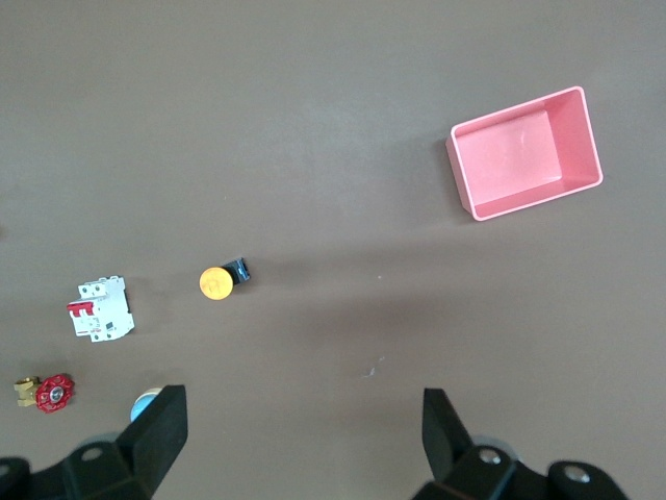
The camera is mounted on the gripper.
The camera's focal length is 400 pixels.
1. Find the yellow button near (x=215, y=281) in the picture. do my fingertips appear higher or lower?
lower
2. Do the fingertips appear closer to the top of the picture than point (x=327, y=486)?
yes
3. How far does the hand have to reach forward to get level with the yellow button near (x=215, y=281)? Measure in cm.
~30.8 cm
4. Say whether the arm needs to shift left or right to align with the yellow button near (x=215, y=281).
left
